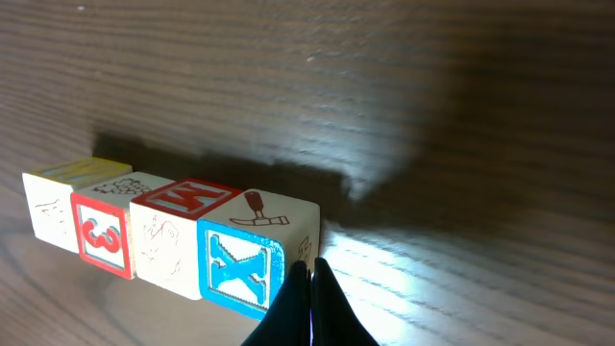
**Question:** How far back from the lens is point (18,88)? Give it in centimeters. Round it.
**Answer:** 16 cm

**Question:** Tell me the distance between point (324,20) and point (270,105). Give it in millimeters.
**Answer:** 32 mm

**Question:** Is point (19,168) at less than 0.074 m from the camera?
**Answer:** no

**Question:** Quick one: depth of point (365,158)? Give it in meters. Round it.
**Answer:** 0.10 m

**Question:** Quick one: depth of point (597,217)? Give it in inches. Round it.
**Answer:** 3 in

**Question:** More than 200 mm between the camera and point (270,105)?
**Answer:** no

